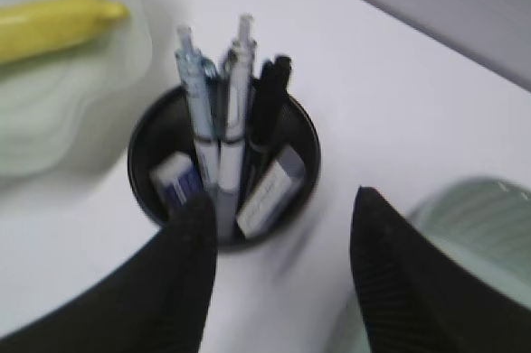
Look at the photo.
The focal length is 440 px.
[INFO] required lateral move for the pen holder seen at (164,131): Left.
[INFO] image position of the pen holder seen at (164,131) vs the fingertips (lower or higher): Higher.
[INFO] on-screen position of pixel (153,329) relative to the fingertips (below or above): Below.
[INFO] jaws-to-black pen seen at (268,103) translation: 0 inches to the left, 0 inches up and 3 inches forward.
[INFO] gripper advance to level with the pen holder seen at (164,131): 3 inches.
